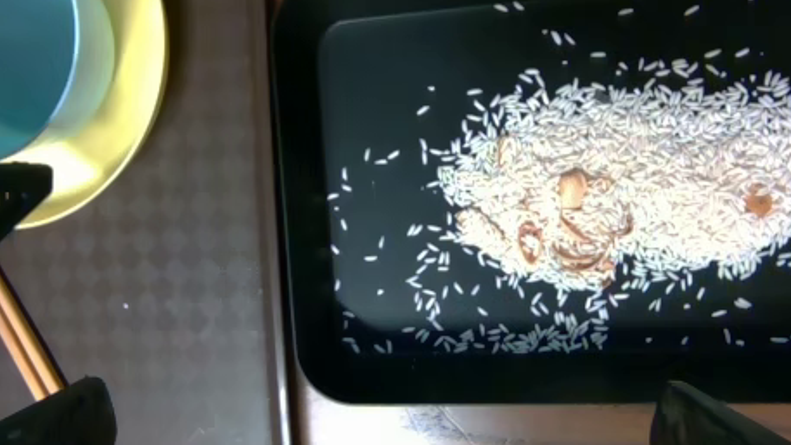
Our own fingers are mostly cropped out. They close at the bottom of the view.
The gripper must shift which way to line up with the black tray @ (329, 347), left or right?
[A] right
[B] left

B

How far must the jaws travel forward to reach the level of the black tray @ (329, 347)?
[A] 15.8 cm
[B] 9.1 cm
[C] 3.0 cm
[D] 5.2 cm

A

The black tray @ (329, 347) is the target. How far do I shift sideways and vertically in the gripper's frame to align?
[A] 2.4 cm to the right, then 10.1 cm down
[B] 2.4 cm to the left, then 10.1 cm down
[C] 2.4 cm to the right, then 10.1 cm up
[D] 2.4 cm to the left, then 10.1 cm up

B

